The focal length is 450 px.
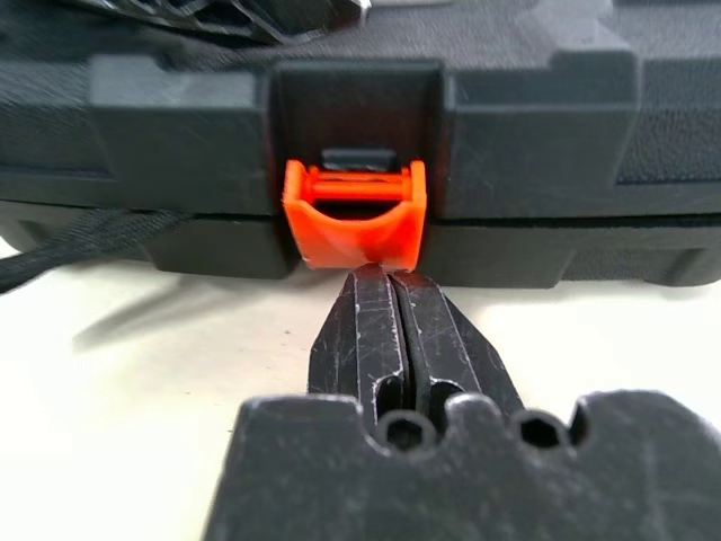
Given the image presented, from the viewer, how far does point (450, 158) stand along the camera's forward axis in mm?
86

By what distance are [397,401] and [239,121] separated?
2.35 inches

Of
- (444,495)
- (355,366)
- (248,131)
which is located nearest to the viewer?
(444,495)

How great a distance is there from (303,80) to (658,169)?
7.3cm

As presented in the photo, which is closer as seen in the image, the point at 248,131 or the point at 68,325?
the point at 248,131

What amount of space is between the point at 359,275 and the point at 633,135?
58 millimetres

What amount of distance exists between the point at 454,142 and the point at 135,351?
9.8cm

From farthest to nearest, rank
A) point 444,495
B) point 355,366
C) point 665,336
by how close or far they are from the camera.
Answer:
point 665,336 → point 355,366 → point 444,495

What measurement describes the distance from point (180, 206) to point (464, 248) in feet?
0.219

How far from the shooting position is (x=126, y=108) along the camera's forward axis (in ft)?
0.286

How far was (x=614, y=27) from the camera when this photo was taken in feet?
0.301

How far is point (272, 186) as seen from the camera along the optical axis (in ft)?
0.309

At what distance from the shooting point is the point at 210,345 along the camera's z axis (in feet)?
0.393

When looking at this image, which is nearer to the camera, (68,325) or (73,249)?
(73,249)

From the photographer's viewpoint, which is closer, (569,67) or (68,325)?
(569,67)

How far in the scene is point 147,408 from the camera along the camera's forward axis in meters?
0.110

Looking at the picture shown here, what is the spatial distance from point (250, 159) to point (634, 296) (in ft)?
0.354

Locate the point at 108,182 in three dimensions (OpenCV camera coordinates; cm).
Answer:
(-5.5, -1.9, 9.8)

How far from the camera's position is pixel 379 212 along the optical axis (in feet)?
0.299

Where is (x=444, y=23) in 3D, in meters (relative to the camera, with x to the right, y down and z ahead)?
(0.020, -0.055, 0.099)

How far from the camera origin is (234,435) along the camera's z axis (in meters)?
0.049

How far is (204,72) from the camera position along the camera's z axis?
8.8 cm

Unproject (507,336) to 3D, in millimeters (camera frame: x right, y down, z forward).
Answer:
(39, 17, 114)
